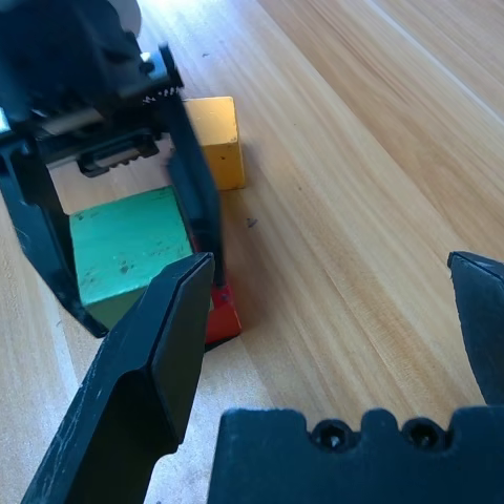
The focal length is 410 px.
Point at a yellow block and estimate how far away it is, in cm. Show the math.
Position in the image: (216, 140)
Edge pixels: (208, 97), (225, 190)
Apparent size = √((225 − 208)² + (190 − 97)²) = 95 px
True size ≈ 5.6 cm
Distance from the camera = focal length × true size / apparent size = 410 × 5.6 / 95 = 24.2 cm
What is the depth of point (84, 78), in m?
0.149
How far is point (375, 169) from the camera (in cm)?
27.2
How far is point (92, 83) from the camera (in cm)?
15.0
